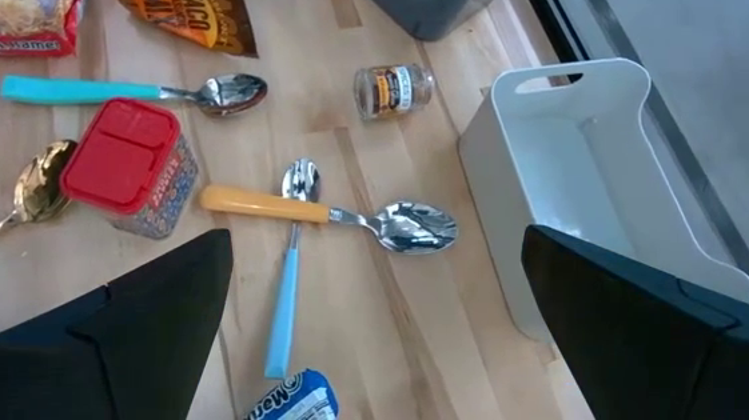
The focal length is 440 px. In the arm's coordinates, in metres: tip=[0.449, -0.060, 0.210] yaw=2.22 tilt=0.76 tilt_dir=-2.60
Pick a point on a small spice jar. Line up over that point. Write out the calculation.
Small spice jar: at (131, 171)
Where the gripper would land: (332, 322)
Error right in the image ~ -0.119 m
Error up in the image ~ 0.073 m
Image right, in the arm's axes = (cos(yaw), sin(yaw)) = (cos(2.22), sin(2.22)) = (-0.605, 0.797)
Image up, in the arm's axes = (-sin(yaw), cos(yaw)) = (-0.797, -0.605)
Move = error right * image right + error up * image up = -0.119 * (-0.605, 0.797) + 0.073 * (-0.797, -0.605) = (0.014, -0.139) m
Target = tip + move = (0.449, -0.060) + (0.014, -0.139) = (0.463, -0.199) m
Length of the move = sqrt(0.014**2 + (-0.139)**2) = 0.140 m
Lined up before the move (within 0.02 m)? 0.140 >= 0.02, so no
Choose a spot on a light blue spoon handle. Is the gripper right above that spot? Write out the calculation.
Light blue spoon handle: at (34, 91)
Where the gripper would land: (332, 322)
Error right in the image ~ -0.226 m
Error up in the image ~ 0.159 m
Image right, in the arm's axes = (cos(yaw), sin(yaw)) = (cos(2.22), sin(2.22)) = (-0.605, 0.797)
Image up, in the arm's axes = (-sin(yaw), cos(yaw)) = (-0.797, -0.605)
Move = error right * image right + error up * image up = -0.226 * (-0.605, 0.797) + 0.159 * (-0.797, -0.605) = (0.010, -0.276) m
Target = tip + move = (0.449, -0.060) + (0.010, -0.276) = (0.459, -0.336) m
Length of the move = sqrt(0.010**2 + (-0.276)**2) = 0.276 m
Lined up (within 0.02 m)? 0.276 >= 0.02, so no
